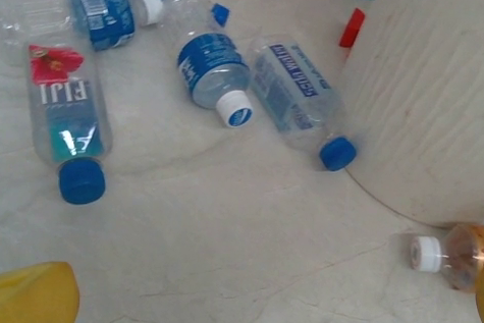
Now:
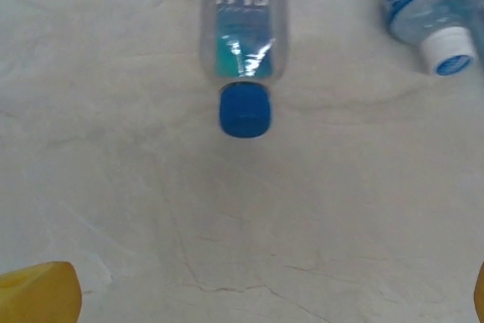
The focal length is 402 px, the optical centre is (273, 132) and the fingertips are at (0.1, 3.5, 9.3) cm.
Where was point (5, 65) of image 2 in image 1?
out of view
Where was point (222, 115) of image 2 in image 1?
[62, 189]
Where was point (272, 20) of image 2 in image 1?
[94, 109]
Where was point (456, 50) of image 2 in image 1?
[238, 106]
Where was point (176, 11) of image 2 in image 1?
[8, 117]
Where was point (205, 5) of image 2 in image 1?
[33, 107]
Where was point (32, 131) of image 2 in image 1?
out of view
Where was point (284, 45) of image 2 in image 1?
[107, 126]
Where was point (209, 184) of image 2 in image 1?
[62, 250]
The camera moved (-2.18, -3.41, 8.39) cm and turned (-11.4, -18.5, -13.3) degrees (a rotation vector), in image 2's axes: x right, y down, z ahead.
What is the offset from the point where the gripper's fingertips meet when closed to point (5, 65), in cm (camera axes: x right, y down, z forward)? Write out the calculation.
In image 1: out of view, so can't triangulate
Depth by eye ≈ 25.7 cm
Right of the camera ≈ -17.4 cm
Down from the camera ≈ -4.4 cm
Offset = (right, down, depth) - fingertips = (-17.4, -4.4, 25.7) - (0.1, 3.5, 9.3) = (-17.5, -7.9, 16.4) cm
If I closed now, would that point be between the fingertips? no
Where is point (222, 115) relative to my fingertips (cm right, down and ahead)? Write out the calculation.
In image 1: (62, 189)
Lens distortion: small
Corrected for the turn = (62, 189) rotated by (11.4, 18.5, 13.3) degrees = (209, 76)
Parallax in y = 76 - 115 = -39 px
Pixels from centre = 76 - 132 = -56 px
Depth = (focal length × move down - pixels from centre × move ahead) / parallax = (402 × (-3.41) - (-56) × 8.39) / (-39) = (-1370.82 - (-469.84)) / (-39) = -900.98 / (-39) = 23.1 cm
Right of the camera = (x - centre x) × depth / focal length = (222 - 273) × 23.1 / 402 = -2.9 cm
Down from the camera = (y - centre y) × depth / focal length = (115 - 132) × 23.1 / 402 = -1.0 cm
Offset = (right, down, depth) - fingertips = (-2.9, -1.0, 23.1) - (0.1, 3.5, 9.3) = (-3.0, -4.5, 13.8) cm
If I closed now, would that point be between the fingertips? no
